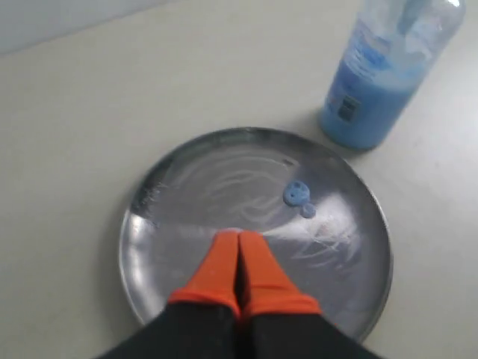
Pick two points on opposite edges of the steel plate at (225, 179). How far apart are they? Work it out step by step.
Actual span ~ 26.3 cm
Opposite edges: (124, 220), (388, 240)
Apparent span = sqrt((388 - 124)**2 + (240 - 220)**2) = 265 px
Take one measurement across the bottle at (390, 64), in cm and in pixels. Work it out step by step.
Actual span ~ 8.0 cm
Opposite edges: (350, 38), (419, 84)
Apparent span = sqrt((419 - 350)**2 + (84 - 38)**2) = 83 px
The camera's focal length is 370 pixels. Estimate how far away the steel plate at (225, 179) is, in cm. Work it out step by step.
Depth = focal length * actual span / apparent span = 370 * 26.3 / 265 = 36.7 cm
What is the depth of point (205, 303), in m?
0.076
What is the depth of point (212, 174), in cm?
40.7
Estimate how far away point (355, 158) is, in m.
0.434
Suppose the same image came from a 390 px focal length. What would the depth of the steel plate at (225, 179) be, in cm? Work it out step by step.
Depth = focal length * actual span / apparent span = 390 * 26.3 / 265 = 38.7 cm
